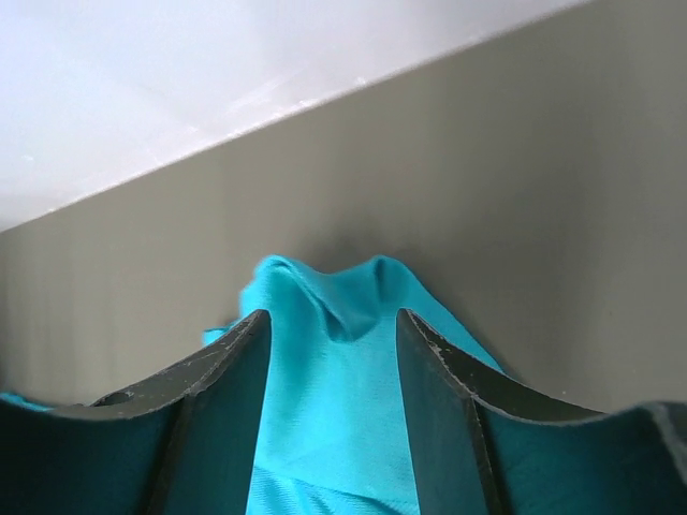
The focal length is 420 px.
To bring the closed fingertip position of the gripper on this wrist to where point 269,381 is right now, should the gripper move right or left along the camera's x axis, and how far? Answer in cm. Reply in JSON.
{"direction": "left", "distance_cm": 2.9}

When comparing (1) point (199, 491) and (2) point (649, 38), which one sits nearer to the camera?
(1) point (199, 491)

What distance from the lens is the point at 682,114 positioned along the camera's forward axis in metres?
0.119

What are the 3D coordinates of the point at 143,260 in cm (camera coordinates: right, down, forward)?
(-13.6, -0.1, 28.5)

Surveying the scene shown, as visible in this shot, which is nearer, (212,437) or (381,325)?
(212,437)

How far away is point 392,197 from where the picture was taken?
0.571 feet

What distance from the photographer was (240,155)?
22.9cm

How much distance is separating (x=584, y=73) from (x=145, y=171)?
10.14 inches

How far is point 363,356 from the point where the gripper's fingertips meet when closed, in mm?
34

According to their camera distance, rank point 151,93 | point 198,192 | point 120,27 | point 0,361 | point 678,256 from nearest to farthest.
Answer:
point 678,256 < point 120,27 < point 151,93 < point 198,192 < point 0,361

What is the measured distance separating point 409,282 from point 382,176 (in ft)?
0.152

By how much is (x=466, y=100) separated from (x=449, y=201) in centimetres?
3.8

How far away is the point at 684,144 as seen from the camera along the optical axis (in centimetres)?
11.9

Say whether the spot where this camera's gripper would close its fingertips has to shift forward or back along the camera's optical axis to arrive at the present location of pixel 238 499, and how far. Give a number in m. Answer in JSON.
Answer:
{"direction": "back", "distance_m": 0.049}

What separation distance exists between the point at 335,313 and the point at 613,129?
0.359ft

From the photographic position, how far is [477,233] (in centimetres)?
15.3

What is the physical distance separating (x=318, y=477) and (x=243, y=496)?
0.086 metres

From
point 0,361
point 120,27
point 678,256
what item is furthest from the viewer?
point 0,361

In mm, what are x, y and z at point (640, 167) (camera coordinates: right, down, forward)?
(89, -28, 125)

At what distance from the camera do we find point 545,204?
14.0 centimetres

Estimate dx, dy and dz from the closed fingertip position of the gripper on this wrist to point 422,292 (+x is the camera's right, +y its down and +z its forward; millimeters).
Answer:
(34, -8, 13)

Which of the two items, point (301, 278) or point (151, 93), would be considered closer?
point (301, 278)

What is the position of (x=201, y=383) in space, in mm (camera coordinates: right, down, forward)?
(-28, 24, 82)

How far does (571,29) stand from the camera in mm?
136

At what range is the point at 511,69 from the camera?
0.147 metres

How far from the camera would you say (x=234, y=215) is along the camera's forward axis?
0.231 meters

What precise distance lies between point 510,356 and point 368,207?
81 mm
